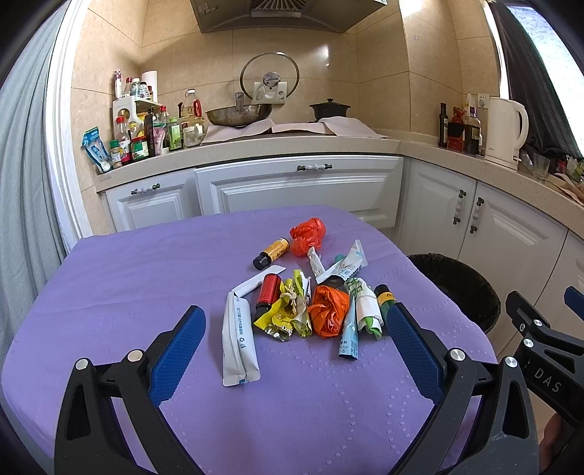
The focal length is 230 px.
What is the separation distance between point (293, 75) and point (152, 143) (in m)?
0.835

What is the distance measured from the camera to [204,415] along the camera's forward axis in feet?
0.463

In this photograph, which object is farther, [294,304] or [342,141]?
[342,141]

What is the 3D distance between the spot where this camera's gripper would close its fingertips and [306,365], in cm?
10.3

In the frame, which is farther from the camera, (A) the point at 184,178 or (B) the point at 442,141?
(B) the point at 442,141

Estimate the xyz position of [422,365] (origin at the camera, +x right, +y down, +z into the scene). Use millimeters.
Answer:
(50, 48, 69)

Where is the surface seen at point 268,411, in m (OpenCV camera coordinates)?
(-0.022, 0.141, 0.151)

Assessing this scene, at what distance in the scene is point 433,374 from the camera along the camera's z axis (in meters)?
0.060

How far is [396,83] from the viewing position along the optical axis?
0.811m

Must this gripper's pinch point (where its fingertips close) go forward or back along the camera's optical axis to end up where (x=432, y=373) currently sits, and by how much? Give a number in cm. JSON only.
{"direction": "back", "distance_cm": 7.0}

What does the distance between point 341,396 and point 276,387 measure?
0.058 metres

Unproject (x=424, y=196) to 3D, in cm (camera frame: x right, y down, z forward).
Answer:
(49.8, -18.6, 74.4)

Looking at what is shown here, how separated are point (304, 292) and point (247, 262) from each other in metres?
0.128

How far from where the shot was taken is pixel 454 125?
77.9cm

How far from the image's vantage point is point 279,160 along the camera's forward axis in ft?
2.232

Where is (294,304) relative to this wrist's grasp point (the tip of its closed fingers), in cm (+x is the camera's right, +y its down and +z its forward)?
(0.0, 3.2, 11.8)

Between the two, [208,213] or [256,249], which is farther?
[208,213]

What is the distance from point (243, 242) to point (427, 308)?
32.8 cm

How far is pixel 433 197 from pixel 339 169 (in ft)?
1.202

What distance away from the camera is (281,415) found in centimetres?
14.8

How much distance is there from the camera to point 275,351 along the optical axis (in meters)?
0.209

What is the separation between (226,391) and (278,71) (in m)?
1.336

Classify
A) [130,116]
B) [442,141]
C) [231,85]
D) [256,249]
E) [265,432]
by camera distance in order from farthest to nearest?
[231,85] → [442,141] → [130,116] → [256,249] → [265,432]

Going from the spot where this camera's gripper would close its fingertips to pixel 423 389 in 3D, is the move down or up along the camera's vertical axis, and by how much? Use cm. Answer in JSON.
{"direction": "down", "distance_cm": 2.1}

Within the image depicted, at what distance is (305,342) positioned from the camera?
21.8 cm

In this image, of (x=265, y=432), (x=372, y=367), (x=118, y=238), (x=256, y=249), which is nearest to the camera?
(x=265, y=432)

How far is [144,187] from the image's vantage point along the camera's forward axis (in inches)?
24.27
